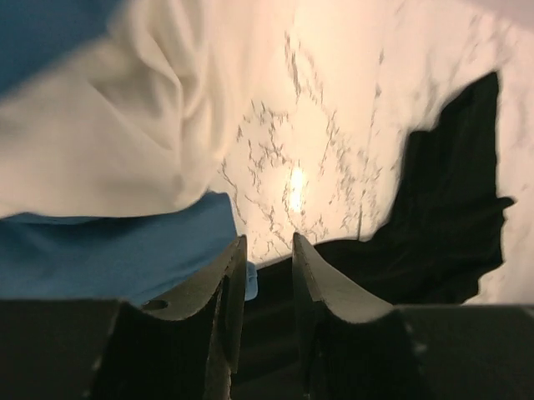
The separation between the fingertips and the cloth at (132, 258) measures 8 cm.
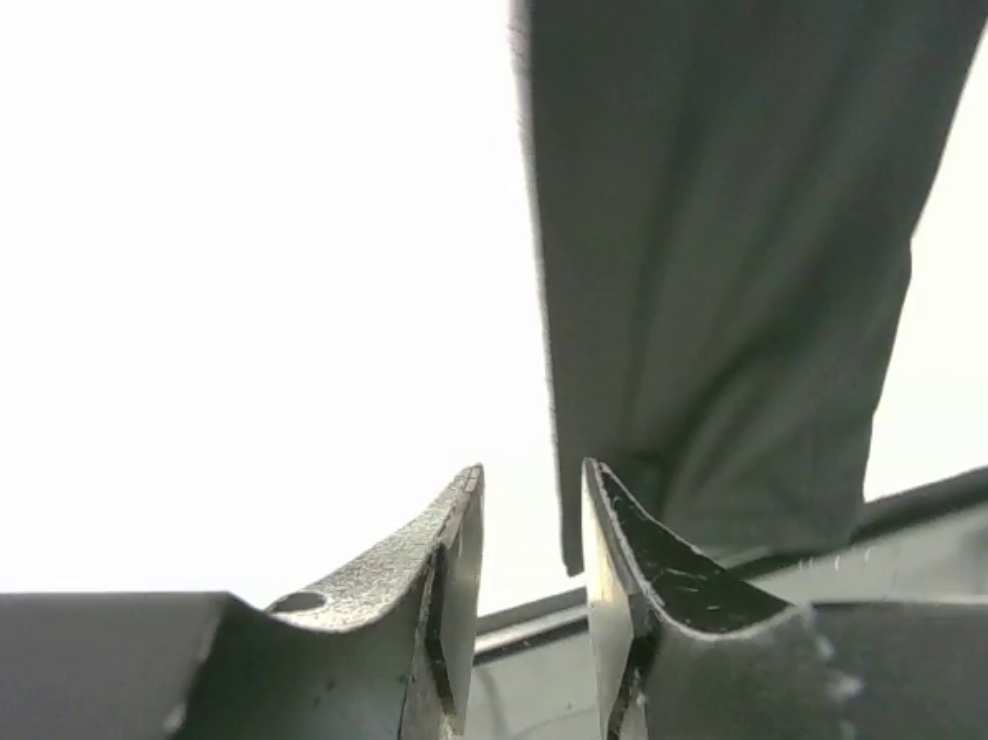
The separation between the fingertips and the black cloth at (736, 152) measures 18 cm.
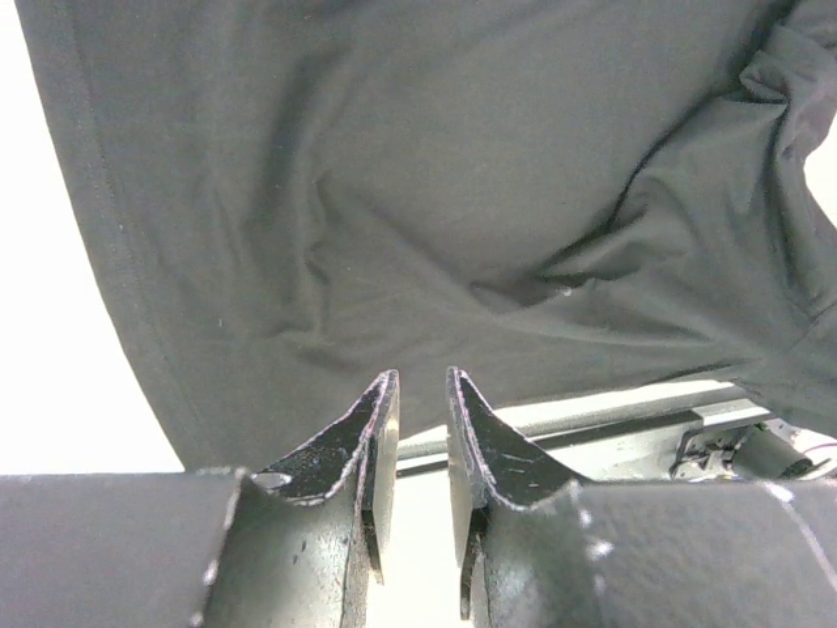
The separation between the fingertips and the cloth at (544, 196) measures 25 cm.
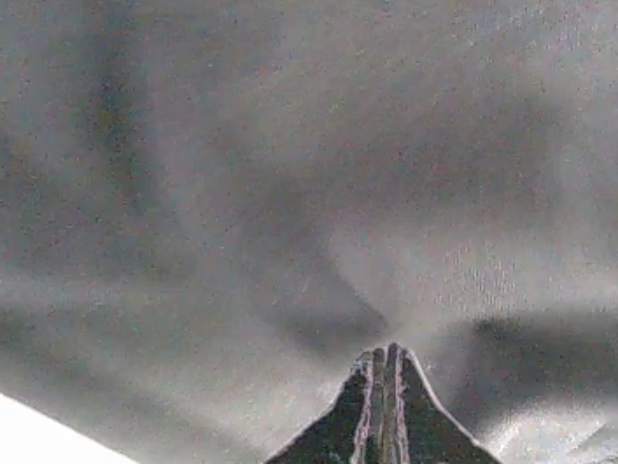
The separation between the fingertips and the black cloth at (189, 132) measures 7 cm.
